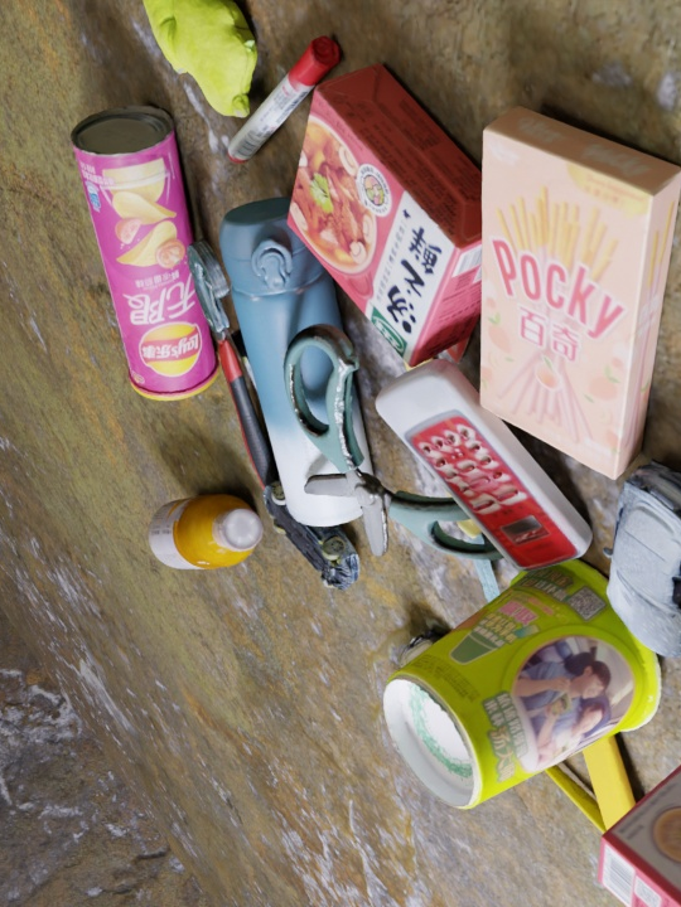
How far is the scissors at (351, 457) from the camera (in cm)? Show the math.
Edges: (321, 325), (490, 564)
True span across the line of sight ~ 17.3 cm
Span in pixels = sqrt((490 - 321)**2 + (564 - 325)**2) = 293 px
Focal length ~ 1160 px
Depth = focal length * true span / span in pixels = 1160 * 17.3 / 293 = 68.5 cm
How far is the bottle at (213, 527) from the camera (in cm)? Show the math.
Edges: (148, 533), (263, 529)
True span across the line of sight ~ 10.5 cm
Span in pixels = sqrt((263 - 148)**2 + (533 - 529)**2) = 115 px
Depth = focal length * true span / span in pixels = 1160 * 10.5 / 115 = 105.9 cm
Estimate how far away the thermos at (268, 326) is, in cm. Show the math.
Edges: (261, 200), (336, 526)
True span across the line of sight ~ 21.2 cm
Span in pixels = sqrt((336 - 261)**2 + (526 - 200)**2) = 335 px
Depth = focal length * true span / span in pixels = 1160 * 21.2 / 335 = 73.4 cm
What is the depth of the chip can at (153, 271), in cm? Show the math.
Edges: (116, 108), (187, 398)
True span across the line of sight ~ 21.7 cm
Span in pixels = sqrt((187 - 116)**2 + (398 - 108)**2) = 299 px
Depth = focal length * true span / span in pixels = 1160 * 21.7 / 299 = 84.2 cm
